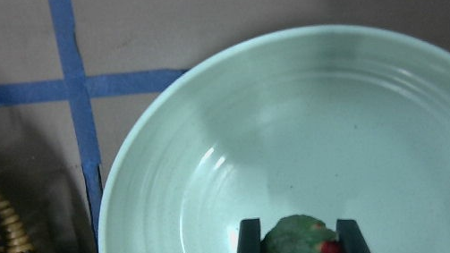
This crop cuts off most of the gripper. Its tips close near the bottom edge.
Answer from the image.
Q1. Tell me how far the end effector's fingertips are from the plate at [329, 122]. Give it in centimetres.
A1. Something like 5.6 centimetres.

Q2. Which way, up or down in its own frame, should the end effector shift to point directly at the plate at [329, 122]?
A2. It's up in the gripper's frame.

